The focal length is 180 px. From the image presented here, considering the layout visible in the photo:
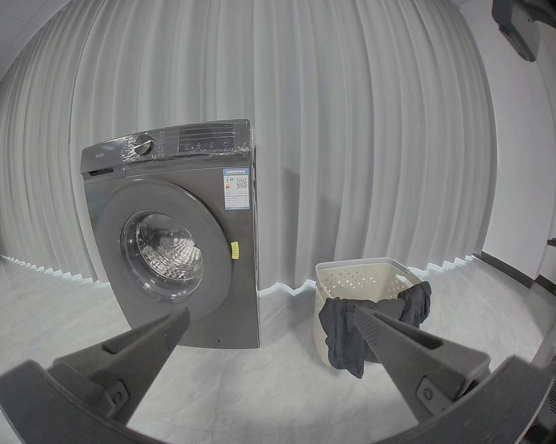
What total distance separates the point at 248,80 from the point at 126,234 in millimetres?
887

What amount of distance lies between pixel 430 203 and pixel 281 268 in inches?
44.87

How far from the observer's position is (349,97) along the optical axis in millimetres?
766

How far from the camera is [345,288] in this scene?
737 millimetres

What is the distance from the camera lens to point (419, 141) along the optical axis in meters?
0.885

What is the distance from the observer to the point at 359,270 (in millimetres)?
721

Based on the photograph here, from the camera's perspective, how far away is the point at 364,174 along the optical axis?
0.928 metres

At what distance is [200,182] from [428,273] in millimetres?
1666

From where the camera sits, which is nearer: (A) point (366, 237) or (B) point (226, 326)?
(B) point (226, 326)

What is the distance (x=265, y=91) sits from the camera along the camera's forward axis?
0.746m

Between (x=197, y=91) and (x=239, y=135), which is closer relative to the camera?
(x=239, y=135)

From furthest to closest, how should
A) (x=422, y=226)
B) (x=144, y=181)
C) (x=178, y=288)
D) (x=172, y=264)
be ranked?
(x=422, y=226) > (x=172, y=264) > (x=178, y=288) > (x=144, y=181)

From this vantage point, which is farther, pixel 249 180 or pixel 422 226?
pixel 422 226

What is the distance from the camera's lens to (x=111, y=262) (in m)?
0.446

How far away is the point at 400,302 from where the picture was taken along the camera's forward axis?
1.556ft

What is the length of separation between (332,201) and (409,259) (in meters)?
0.757

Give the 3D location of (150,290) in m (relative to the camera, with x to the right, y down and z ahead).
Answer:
(-0.447, 0.243, 0.507)

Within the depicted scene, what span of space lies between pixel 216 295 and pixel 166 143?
46.1cm

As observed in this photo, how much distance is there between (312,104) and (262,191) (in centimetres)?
52.3

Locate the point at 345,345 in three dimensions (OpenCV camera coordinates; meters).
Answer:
(0.205, 0.367, 0.442)

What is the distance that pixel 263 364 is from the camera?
0.585 metres

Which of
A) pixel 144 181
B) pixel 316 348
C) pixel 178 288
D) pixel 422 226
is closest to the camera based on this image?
pixel 144 181

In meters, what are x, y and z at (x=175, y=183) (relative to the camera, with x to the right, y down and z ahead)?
(-0.280, -0.106, 0.434)
